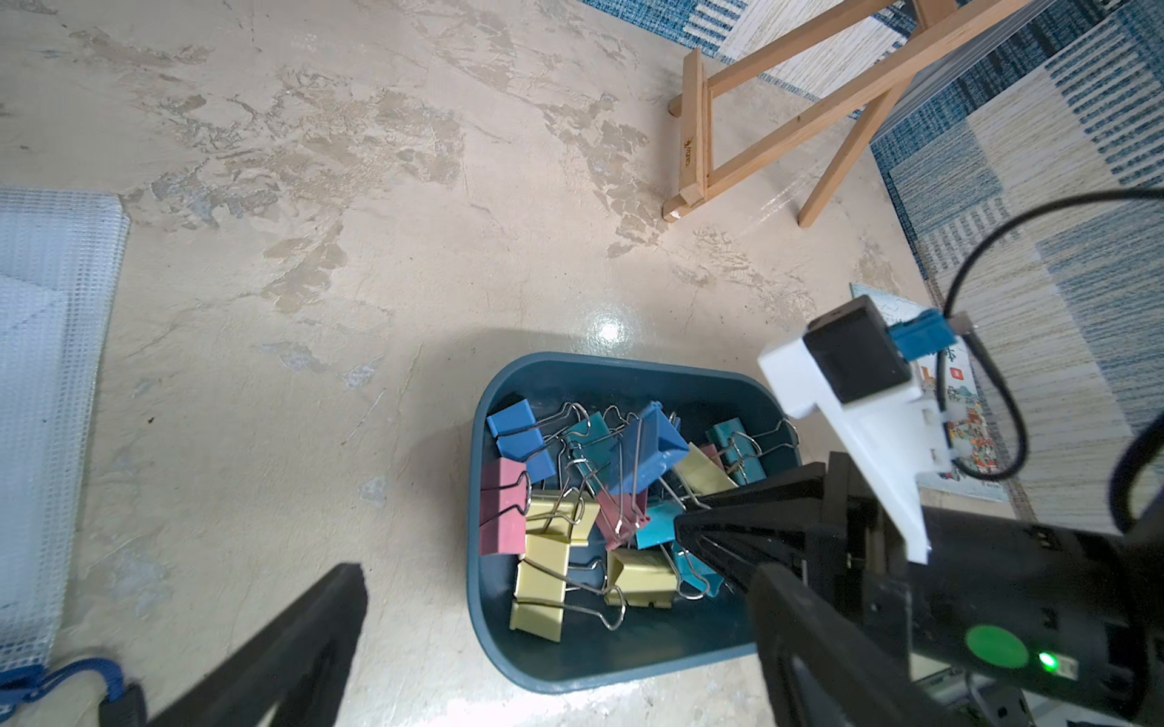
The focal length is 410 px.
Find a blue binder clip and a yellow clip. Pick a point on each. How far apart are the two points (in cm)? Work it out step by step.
Blue binder clip: at (652, 440), depth ≈ 24.6 cm
Yellow clip: at (640, 571), depth ≈ 26.5 cm
Gap across the image ≈ 8.4 cm
Depth gap = 26.5 - 24.6 = 1.9 cm
Straight-line distance = √(gap across the image² + depth gap²) = √(8.4² + 1.9²) = 8.6 cm
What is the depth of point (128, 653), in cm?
18.5
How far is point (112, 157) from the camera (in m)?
0.246
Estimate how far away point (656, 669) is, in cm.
21.2
